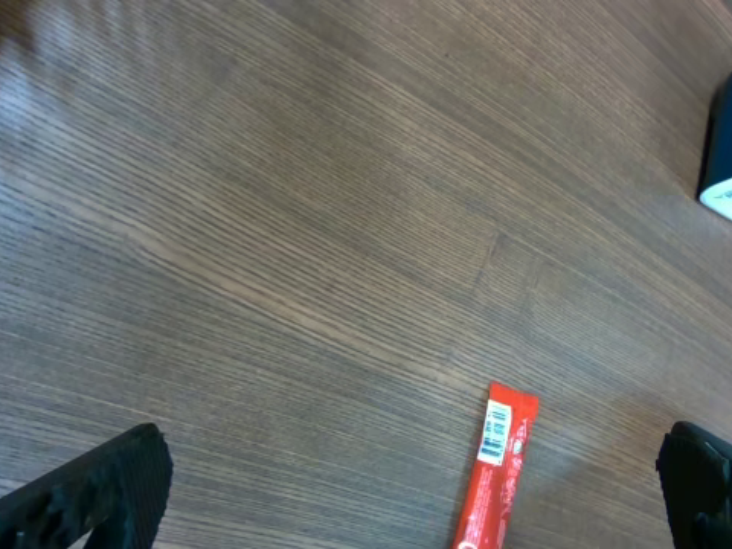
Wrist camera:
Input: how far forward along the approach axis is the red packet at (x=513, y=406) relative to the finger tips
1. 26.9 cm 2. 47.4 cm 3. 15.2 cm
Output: 3.
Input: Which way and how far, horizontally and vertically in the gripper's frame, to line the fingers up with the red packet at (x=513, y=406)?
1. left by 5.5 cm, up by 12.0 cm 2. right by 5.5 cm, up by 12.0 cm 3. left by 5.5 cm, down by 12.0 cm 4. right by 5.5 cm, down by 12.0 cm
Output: 4.
